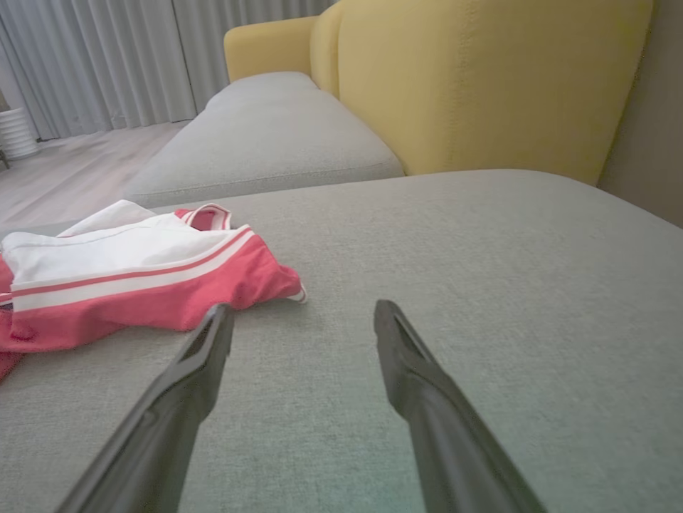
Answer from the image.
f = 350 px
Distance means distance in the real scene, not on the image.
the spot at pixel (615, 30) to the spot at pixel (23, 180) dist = 114.3 inches
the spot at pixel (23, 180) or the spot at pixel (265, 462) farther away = the spot at pixel (23, 180)
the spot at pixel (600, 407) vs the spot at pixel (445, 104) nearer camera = the spot at pixel (600, 407)
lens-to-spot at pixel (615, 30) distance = 21.6 inches
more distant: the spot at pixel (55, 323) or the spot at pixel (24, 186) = the spot at pixel (24, 186)
